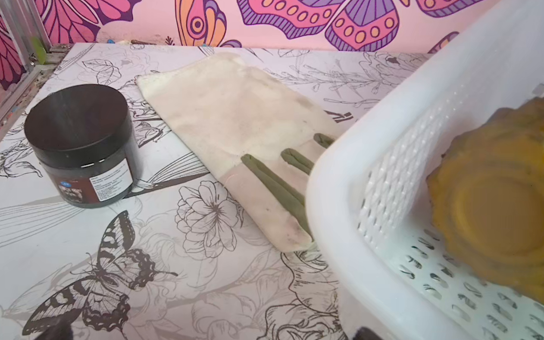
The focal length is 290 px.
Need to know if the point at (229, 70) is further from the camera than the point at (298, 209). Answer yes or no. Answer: yes
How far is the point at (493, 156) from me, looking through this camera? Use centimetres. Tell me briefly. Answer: Maybe 17.5 centimeters.
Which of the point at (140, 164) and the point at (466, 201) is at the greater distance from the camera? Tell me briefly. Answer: Probably the point at (140, 164).
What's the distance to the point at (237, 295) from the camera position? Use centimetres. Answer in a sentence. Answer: It's roughly 17.6 centimeters from the lens.
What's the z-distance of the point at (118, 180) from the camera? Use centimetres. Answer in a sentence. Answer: That's 19.3 centimeters.
